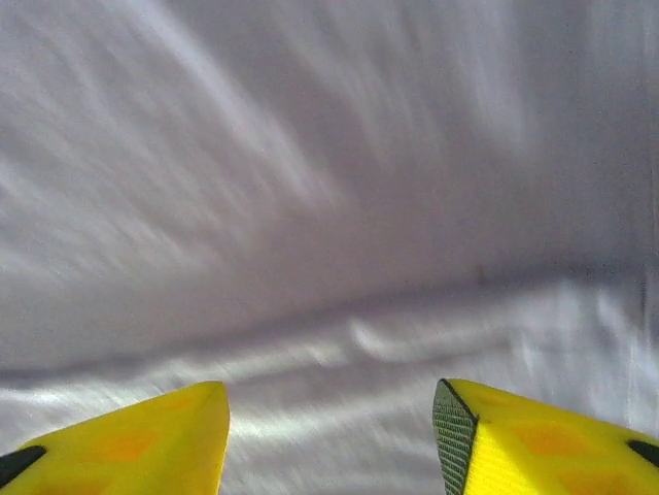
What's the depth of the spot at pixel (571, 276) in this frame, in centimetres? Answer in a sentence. In this image, the depth of the spot at pixel (571, 276) is roughly 13 centimetres.
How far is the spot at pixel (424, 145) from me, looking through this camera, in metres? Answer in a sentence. The distance between the lens and the spot at pixel (424, 145) is 0.13 metres.
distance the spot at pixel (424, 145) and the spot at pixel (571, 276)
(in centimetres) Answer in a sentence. A string stretched from the spot at pixel (424, 145) to the spot at pixel (571, 276) would measure 6 centimetres.
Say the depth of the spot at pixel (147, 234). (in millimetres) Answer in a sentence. The range from the camera to the spot at pixel (147, 234) is 178 millimetres.
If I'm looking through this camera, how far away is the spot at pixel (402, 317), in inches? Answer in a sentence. From where the picture was taken, the spot at pixel (402, 317) is about 6 inches away.
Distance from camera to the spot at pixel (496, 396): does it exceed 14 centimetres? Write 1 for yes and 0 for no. 0
